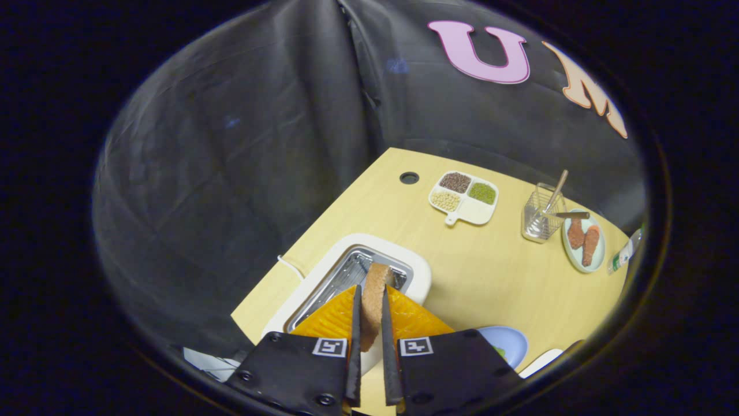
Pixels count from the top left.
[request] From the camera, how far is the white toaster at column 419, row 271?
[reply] Looks like 160 mm.
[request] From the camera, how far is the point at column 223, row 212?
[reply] Looks like 430 mm.
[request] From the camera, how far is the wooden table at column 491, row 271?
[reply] Looks like 289 mm.
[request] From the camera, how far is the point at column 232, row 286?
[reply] Looks like 513 mm.
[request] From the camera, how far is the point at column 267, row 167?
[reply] Looks like 492 mm.
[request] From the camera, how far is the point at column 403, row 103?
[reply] Looks like 548 mm.
